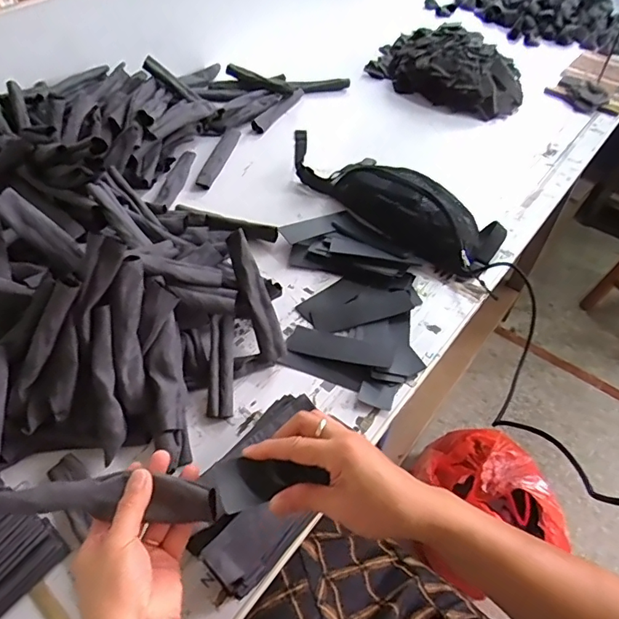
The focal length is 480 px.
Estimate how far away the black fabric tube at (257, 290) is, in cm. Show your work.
Opposite edges: (230, 233), (273, 363)
Actual span ~ 18.7 cm
Span in the image = sqrt((273 - 230)**2 + (363 - 233)**2) = 137 px
Depth = focal length * actual span / span in the image = 480 * 18.7 / 137 = 65.5 cm
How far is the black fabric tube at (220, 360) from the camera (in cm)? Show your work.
Opposite edges: (223, 314), (221, 419)
Actual span ~ 14.0 cm
Span in the image = sqrt((223 - 221)**2 + (419 - 314)**2) = 105 px
Depth = focal length * actual span / span in the image = 480 * 14.0 / 105 = 64.0 cm
